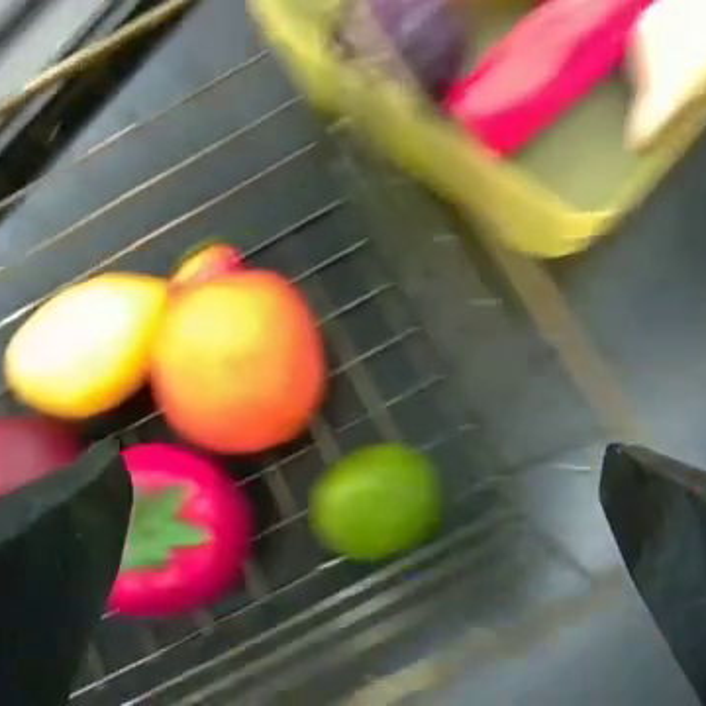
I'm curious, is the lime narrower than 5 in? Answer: Yes
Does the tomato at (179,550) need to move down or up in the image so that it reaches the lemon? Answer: up
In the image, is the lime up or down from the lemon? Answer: down
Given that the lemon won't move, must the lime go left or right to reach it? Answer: left
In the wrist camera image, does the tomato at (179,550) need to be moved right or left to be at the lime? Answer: right
